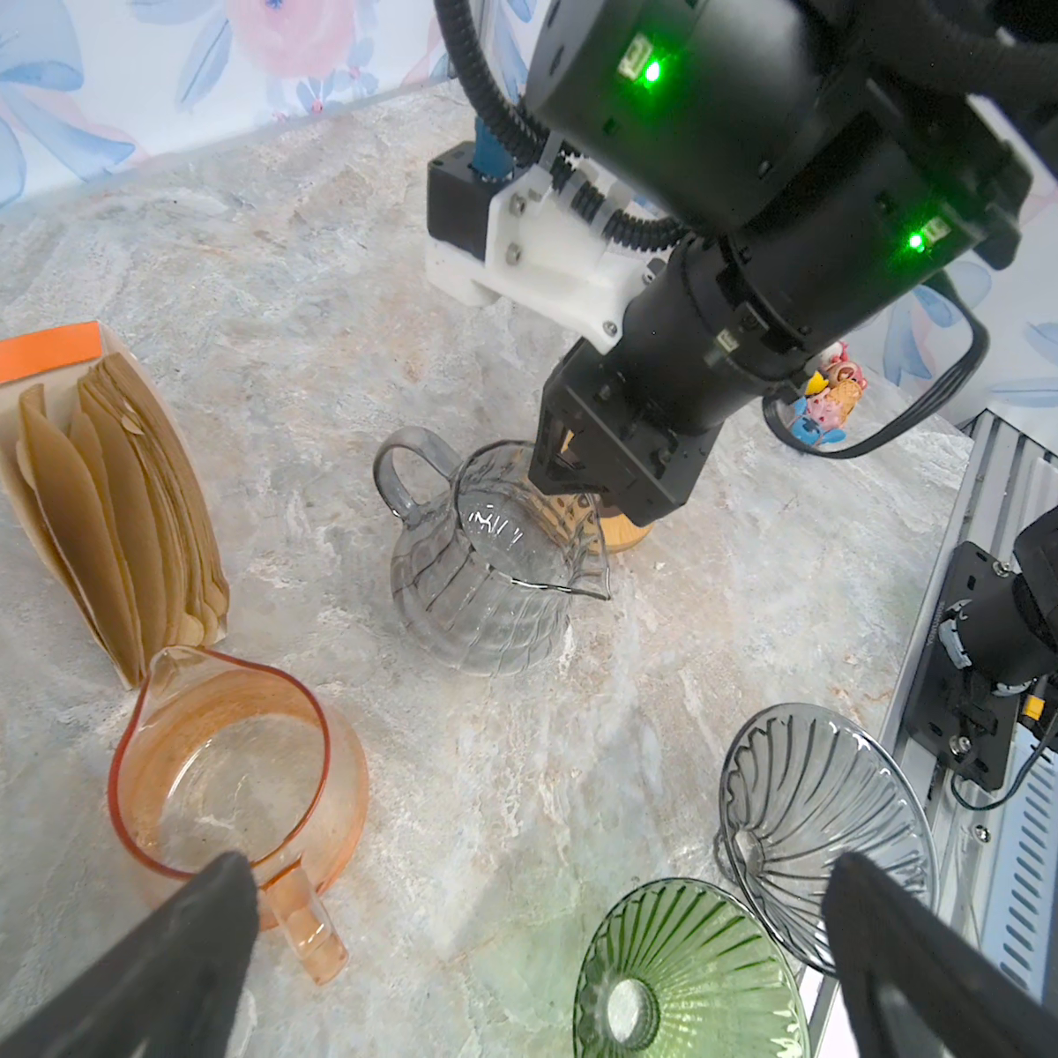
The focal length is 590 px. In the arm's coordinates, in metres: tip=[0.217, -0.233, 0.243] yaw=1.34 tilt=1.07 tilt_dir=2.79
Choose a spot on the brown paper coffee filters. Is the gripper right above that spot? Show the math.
Brown paper coffee filters: at (117, 512)
Going straight down, the gripper lands at: (434, 939)
Error right in the picture ≈ -0.164 m
Error up in the picture ≈ 0.152 m
Picture right, in the arm's axes = (cos(yaw), sin(yaw)) = (cos(1.34), sin(1.34)) = (0.229, 0.973)
Picture up, in the arm's axes = (-sin(yaw), cos(yaw)) = (-0.973, 0.229)
Move = error right × picture right + error up × picture up = -0.164 × (0.229, 0.973) + 0.152 × (-0.973, 0.229) = (-0.185, -0.125) m
Goal = tip + move = (0.217, -0.233) + (-0.185, -0.125) = (0.032, -0.358) m
Length of the move = √((-0.185)² + (-0.125)²) = 0.223 m
Lined up (within 0.02 m)? 0.223 ≥ 0.02, so no
